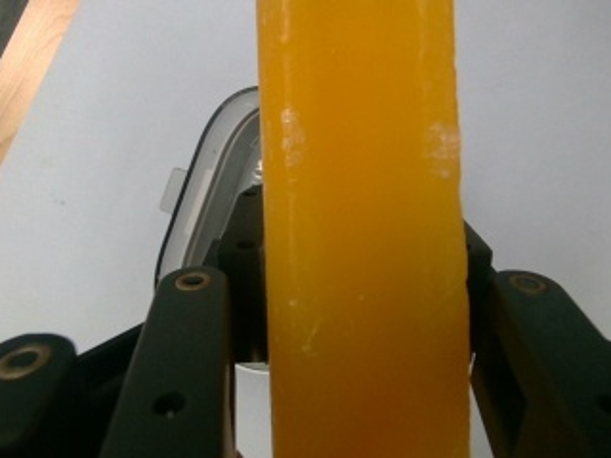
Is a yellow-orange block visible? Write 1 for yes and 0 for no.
1

